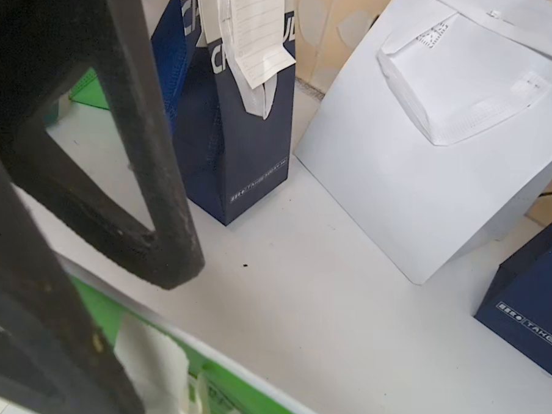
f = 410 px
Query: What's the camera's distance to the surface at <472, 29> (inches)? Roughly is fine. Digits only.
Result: 18
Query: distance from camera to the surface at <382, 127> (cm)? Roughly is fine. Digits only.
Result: 51
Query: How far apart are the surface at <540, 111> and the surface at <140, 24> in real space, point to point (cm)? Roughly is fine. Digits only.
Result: 43
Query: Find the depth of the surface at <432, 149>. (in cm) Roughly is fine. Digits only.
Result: 48
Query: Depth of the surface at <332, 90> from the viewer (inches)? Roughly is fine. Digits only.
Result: 21
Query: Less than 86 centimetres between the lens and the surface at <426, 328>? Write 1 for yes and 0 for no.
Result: 1
